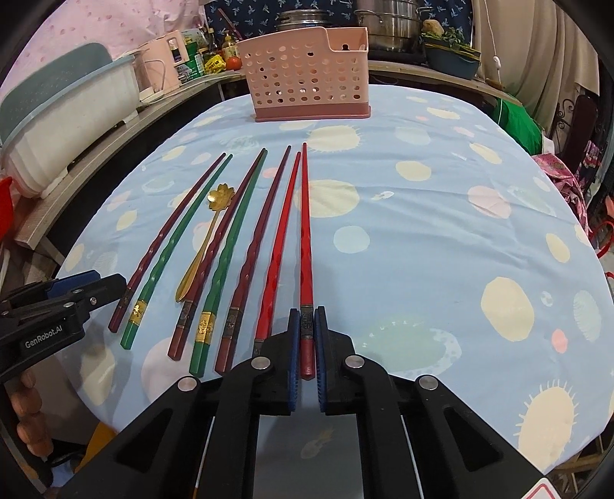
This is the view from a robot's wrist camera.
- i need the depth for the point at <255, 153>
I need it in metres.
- 0.259 m.
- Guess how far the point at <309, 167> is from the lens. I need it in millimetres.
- 223 mm.
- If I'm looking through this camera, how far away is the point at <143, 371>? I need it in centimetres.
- 11.6 cm.
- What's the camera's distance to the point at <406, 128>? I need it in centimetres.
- 26.2 cm.
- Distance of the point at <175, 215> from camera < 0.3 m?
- Yes.
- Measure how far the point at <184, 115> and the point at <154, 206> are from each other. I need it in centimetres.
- 59.6 cm.
